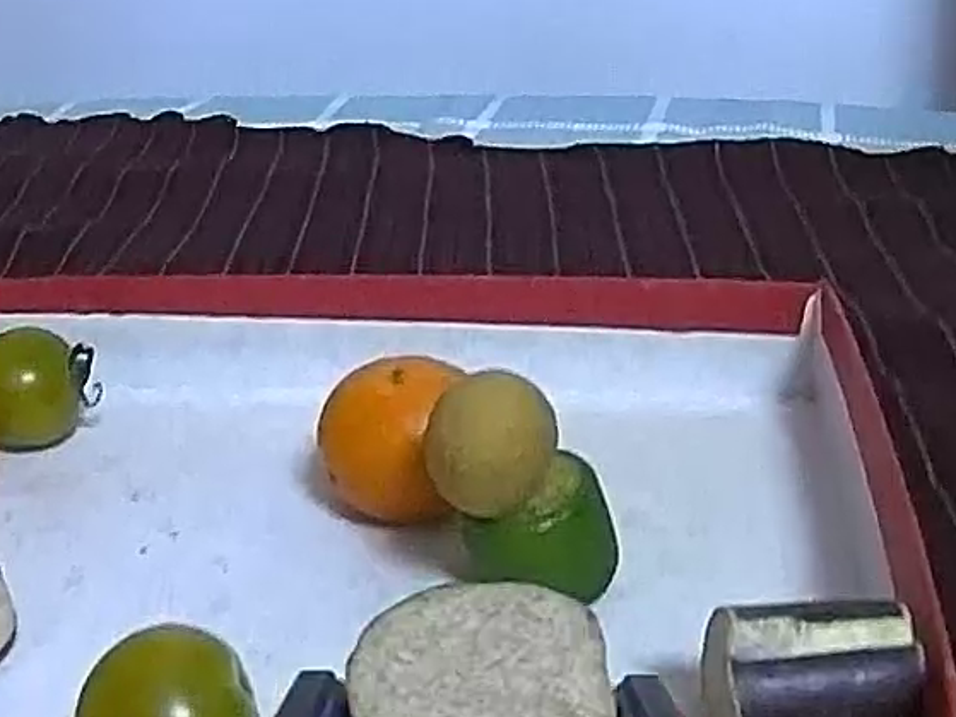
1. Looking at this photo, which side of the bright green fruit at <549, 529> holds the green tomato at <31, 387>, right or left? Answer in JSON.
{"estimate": "left"}
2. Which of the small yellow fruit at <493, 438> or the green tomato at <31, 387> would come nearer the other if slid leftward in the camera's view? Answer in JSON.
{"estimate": "the small yellow fruit"}
